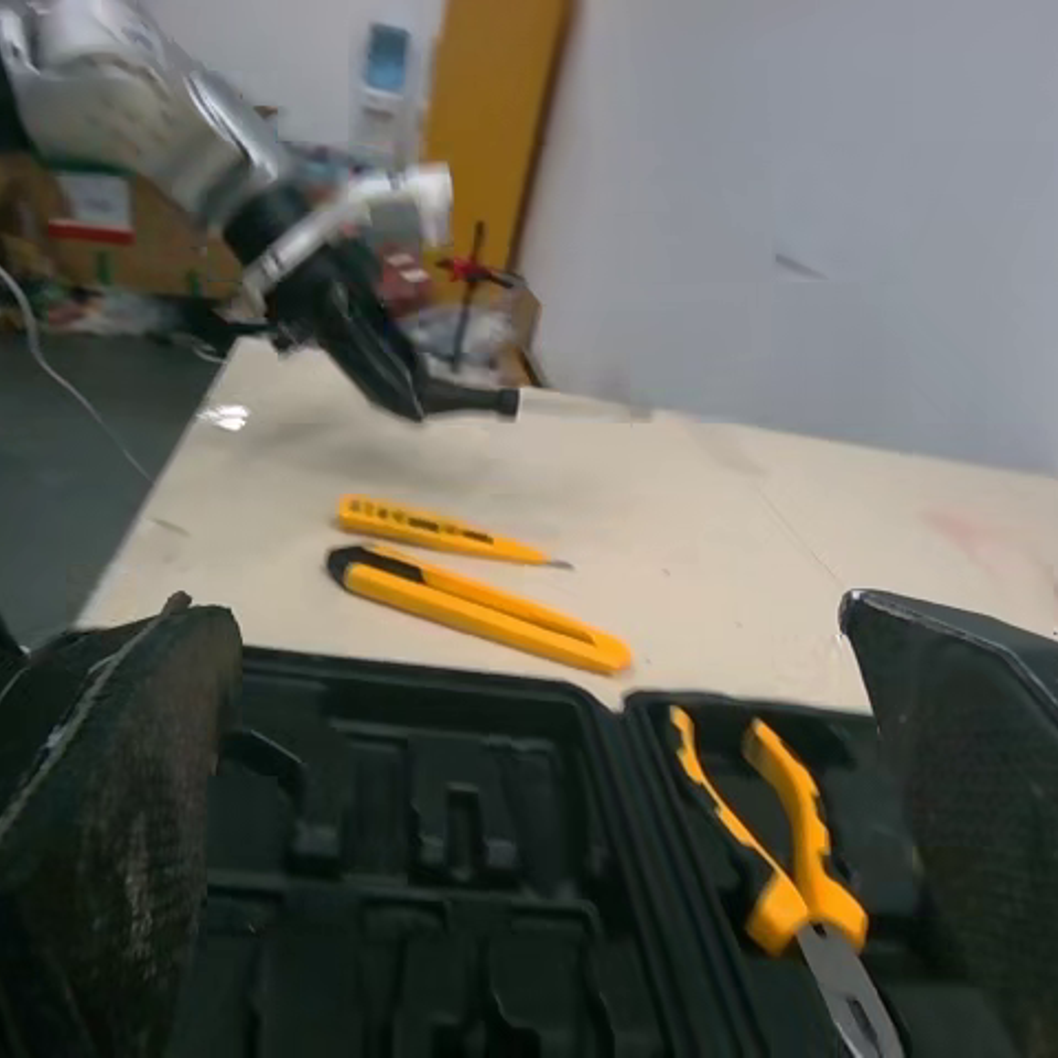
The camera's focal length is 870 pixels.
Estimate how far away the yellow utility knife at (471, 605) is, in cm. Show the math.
True span ≈ 14.3 cm
Edge pixels: (328, 556), (628, 660)
Apparent span = √((628 - 328)² + (660 - 556)²) = 318 px
Depth = focal length × true span / apparent span = 870 × 14.3 / 318 = 39.1 cm
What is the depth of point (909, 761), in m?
0.086
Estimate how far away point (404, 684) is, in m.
0.302
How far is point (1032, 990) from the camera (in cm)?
6.7
